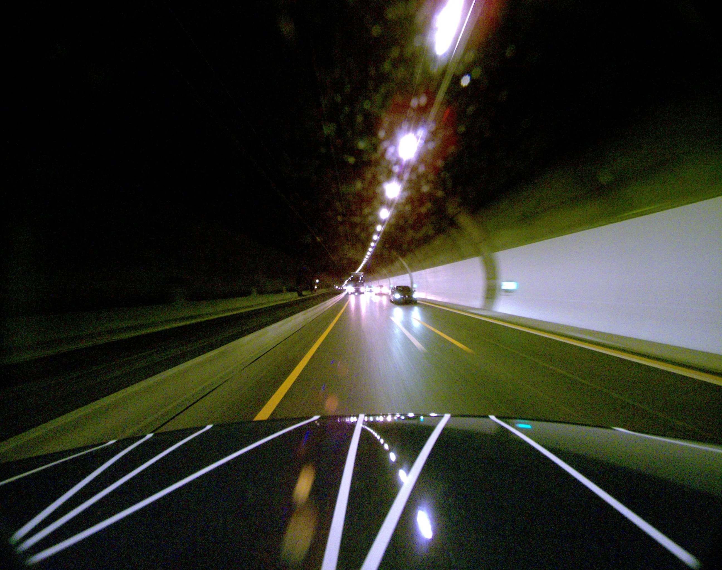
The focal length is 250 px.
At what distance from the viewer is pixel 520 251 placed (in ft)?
35.2

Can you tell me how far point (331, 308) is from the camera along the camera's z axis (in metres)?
18.8

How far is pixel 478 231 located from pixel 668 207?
774cm

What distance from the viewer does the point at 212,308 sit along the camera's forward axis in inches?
641

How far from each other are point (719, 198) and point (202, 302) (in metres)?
19.8

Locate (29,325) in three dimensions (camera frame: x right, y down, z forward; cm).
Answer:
(-972, 109, 740)

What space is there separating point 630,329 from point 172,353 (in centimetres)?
1192

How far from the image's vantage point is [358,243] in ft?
128

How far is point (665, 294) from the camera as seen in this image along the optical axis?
583cm

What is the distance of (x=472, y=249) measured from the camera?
583 inches

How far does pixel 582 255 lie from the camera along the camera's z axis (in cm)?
788

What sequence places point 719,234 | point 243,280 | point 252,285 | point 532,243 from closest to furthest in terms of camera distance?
1. point 719,234
2. point 532,243
3. point 243,280
4. point 252,285

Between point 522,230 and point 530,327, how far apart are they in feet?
12.7

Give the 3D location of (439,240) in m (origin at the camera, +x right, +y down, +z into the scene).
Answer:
(5.56, -3.40, 18.26)

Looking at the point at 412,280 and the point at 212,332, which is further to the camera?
the point at 412,280

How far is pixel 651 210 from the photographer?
576 cm

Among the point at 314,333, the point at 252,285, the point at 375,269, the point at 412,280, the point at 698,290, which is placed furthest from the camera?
the point at 375,269

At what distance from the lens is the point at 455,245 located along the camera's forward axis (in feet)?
54.0

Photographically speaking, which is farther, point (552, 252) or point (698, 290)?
point (552, 252)

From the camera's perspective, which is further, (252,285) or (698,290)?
(252,285)

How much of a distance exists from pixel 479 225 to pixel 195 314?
52.8ft

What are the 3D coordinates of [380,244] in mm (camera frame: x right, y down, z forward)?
(2444, -5816, 34294)

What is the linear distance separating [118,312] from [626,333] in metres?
17.0
